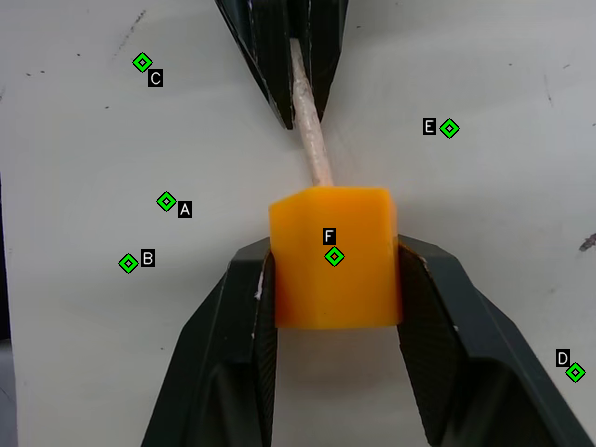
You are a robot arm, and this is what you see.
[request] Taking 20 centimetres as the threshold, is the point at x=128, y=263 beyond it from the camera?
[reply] no
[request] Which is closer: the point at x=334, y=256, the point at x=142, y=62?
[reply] the point at x=334, y=256
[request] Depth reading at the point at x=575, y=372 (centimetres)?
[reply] around 9.9 centimetres
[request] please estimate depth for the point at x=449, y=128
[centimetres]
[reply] around 11.3 centimetres
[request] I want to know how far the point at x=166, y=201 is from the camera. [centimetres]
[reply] around 10.6 centimetres
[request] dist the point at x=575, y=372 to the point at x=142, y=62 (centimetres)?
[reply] around 15.6 centimetres
